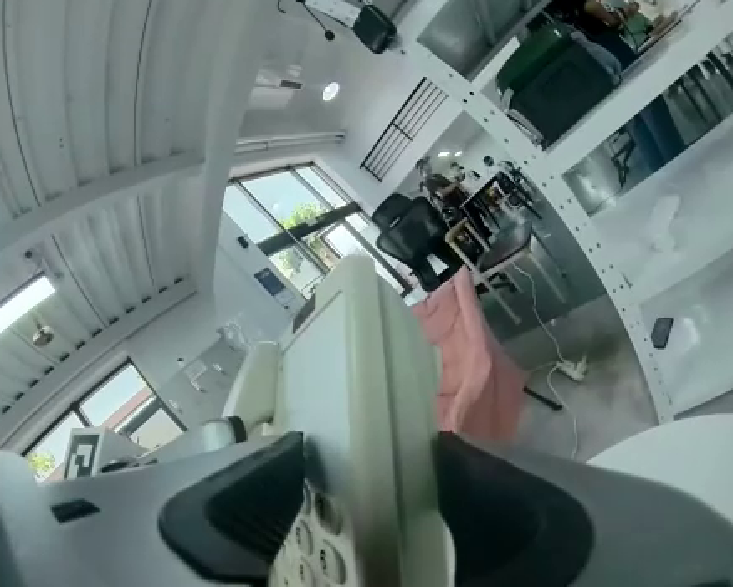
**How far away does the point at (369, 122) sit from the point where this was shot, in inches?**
248.5 in

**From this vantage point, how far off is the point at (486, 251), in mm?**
1591 mm

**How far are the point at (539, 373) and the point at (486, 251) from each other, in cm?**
84.3 cm

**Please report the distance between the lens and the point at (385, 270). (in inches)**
233.6 in

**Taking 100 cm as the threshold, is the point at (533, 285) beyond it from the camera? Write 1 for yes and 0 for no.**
1

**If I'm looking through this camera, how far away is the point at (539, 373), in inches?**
49.2 in

